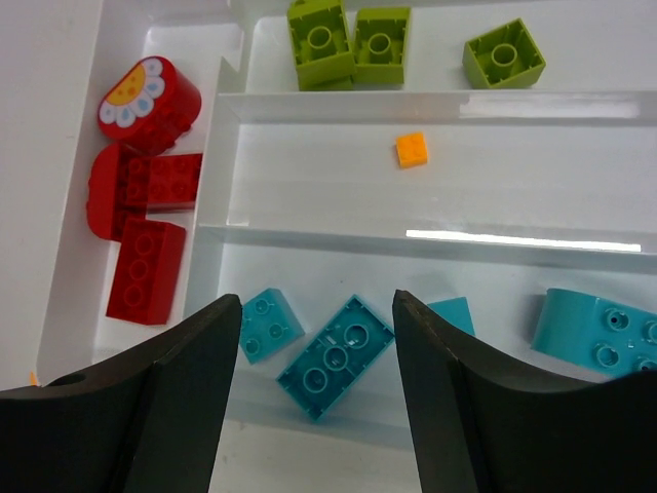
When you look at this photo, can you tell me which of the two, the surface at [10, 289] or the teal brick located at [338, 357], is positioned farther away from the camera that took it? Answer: The surface at [10, 289].
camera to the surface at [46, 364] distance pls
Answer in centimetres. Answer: 23.8 centimetres.
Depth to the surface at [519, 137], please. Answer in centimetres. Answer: 23.2 centimetres.
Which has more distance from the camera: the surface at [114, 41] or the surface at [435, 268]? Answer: The surface at [114, 41].
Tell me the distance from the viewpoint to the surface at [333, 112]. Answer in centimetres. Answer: 24.6 centimetres.
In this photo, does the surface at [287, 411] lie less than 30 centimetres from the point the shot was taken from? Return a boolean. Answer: True
